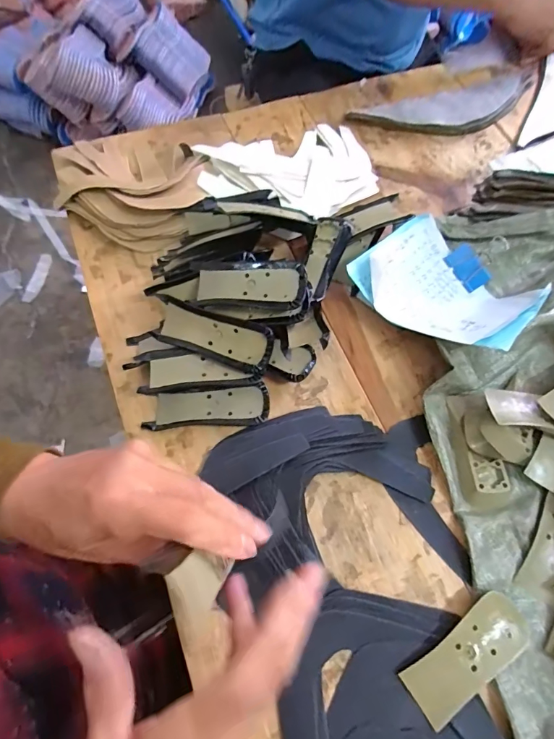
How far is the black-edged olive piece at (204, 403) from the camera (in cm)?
38.0
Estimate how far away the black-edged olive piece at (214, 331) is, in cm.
38.0
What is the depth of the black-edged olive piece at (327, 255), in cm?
44.0
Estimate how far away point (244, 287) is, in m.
0.38
